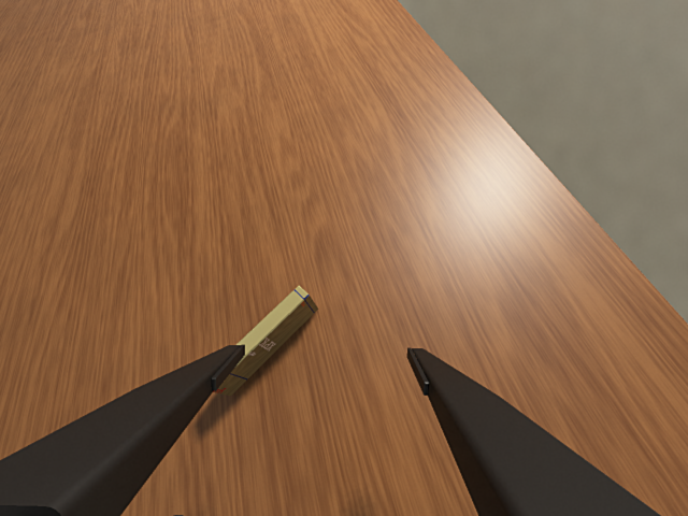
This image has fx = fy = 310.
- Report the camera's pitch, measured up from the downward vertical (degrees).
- about 30 degrees
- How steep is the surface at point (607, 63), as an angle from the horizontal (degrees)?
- about 90 degrees
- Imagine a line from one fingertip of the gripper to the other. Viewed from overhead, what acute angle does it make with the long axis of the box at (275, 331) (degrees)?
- about 46 degrees
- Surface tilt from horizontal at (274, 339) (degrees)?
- about 90 degrees
